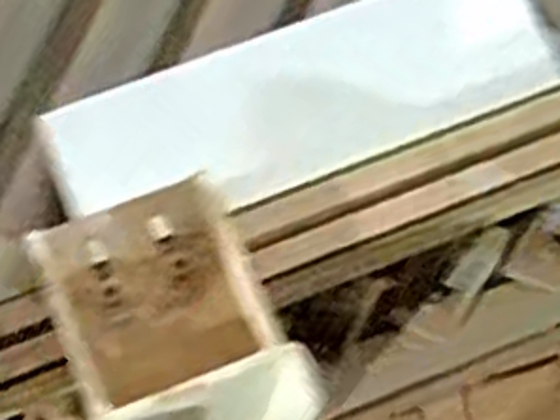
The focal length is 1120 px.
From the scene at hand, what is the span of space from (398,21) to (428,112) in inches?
2.54

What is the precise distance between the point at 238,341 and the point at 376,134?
0.653 feet

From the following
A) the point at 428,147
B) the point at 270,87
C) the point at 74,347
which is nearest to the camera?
the point at 74,347

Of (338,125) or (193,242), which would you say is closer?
(193,242)

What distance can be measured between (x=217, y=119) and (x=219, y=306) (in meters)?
0.160

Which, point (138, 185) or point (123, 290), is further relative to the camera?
point (138, 185)

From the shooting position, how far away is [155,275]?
2.036ft

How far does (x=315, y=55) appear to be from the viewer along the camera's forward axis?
2.457 ft

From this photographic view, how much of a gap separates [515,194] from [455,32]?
0.433 ft

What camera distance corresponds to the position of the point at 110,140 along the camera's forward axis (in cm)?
72.8

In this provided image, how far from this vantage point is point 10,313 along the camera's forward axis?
0.624 metres

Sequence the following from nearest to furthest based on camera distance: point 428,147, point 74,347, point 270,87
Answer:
1. point 74,347
2. point 428,147
3. point 270,87

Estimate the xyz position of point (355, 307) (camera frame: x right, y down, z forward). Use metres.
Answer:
(0.050, 0.065, 0.751)

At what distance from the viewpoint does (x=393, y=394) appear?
3.505 ft

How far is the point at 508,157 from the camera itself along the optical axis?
0.665 meters

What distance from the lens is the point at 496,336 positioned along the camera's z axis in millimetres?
1058

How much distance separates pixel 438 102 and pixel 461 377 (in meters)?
0.403

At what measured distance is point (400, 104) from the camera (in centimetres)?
75.6

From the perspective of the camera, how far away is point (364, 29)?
75.7cm

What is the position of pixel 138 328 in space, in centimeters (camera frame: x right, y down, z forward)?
(-7.8, 6.5, 61.6)

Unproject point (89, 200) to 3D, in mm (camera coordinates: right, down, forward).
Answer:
(-123, -6, 723)

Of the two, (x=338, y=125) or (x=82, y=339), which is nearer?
(x=82, y=339)
